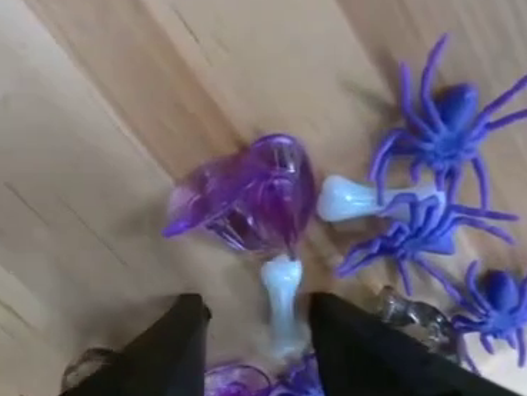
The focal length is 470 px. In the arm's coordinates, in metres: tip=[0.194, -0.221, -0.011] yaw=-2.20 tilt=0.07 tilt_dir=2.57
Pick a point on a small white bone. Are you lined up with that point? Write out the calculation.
Small white bone: at (280, 270)
Where the gripper would land: (269, 311)
Gap right in the picture ≈ 0.001 m
Gap up in the picture ≈ 0.013 m
Picture right, in the arm's axes = (cos(yaw), sin(yaw)) = (cos(-2.20), sin(-2.20)) = (-0.589, -0.808)
Picture up, in the arm's axes = (-sin(yaw), cos(yaw)) = (0.808, -0.589)
Move = gap right × picture right + gap up × picture up = 0.001 × (-0.589, -0.808) + 0.013 × (0.808, -0.589) = (0.010, -0.008) m
New position = tip + move = (0.194, -0.221) + (0.010, -0.008) = (0.204, -0.229) m
Distance to move = √(0.010² + (-0.008)²) = 0.013 m
Lined up (within 0.02 m)? 0.013 < 0.02, so yes
